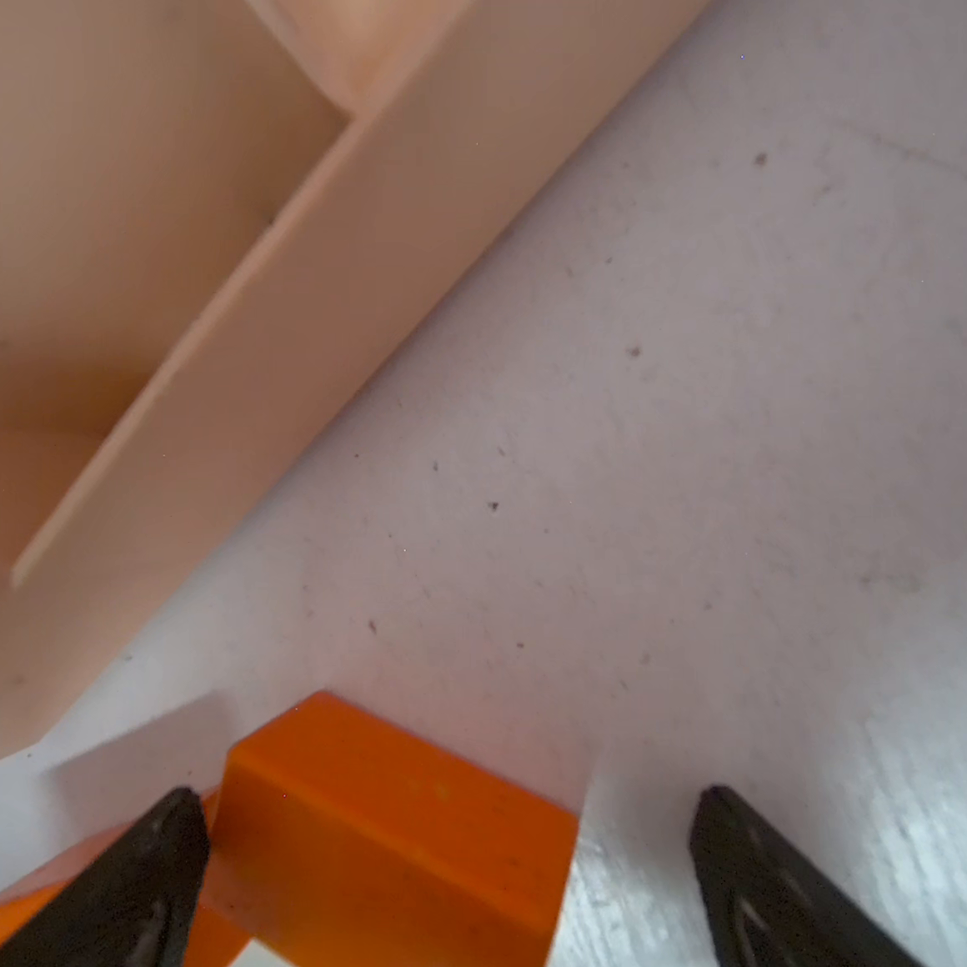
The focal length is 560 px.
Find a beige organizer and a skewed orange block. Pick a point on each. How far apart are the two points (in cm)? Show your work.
Beige organizer: at (68, 241), depth ≈ 8.4 cm
Skewed orange block: at (391, 863), depth ≈ 9.0 cm
Gap in the image plane ≈ 10.2 cm
Depth gap = 9.0 − 8.4 = 0.6 cm
Total distance = √(gap in the image plane² + depth gap²) = √(10.2² + 0.6²) = 10.2 cm
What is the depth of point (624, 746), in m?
0.105
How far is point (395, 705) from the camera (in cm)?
12.1
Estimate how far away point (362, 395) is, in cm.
12.2
